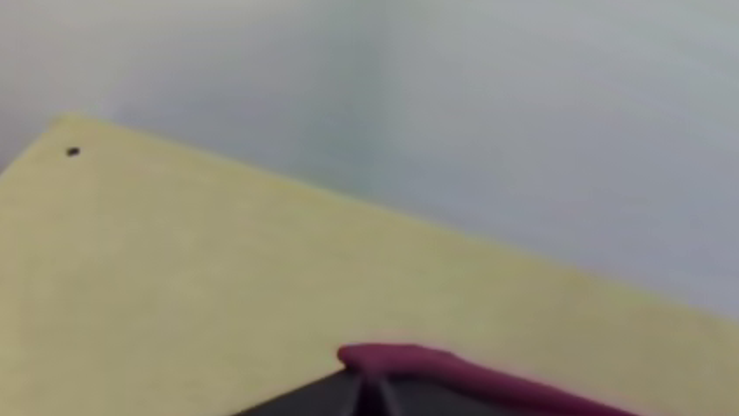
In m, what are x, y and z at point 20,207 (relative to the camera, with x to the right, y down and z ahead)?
(-0.152, -0.001, 0.232)

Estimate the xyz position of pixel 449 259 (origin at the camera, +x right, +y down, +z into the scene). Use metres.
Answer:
(0.034, 0.021, 0.250)

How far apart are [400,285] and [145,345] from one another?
3.93 inches

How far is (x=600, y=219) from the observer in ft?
1.071

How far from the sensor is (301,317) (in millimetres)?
217

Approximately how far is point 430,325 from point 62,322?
0.450 ft

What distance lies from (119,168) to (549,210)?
229 mm

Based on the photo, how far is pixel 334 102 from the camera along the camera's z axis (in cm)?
32.4

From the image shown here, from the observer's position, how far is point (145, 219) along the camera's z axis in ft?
0.785

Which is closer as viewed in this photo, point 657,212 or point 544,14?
point 544,14

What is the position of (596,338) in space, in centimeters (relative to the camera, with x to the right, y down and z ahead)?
(9.3, 5.3, 23.0)

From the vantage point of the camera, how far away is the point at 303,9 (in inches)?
11.45

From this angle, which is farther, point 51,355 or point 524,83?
point 524,83

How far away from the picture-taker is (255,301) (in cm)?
21.9

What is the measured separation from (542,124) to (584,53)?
0.152 feet

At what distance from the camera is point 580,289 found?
249 millimetres

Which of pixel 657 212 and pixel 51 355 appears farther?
pixel 657 212

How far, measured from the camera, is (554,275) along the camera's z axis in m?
0.252

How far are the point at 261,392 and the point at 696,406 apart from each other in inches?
6.74

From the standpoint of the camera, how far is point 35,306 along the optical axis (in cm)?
19.8

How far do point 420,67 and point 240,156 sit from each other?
0.130 meters

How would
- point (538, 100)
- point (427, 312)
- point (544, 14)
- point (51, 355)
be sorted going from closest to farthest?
point (51, 355) → point (427, 312) → point (544, 14) → point (538, 100)

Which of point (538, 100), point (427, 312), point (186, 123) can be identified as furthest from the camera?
point (186, 123)
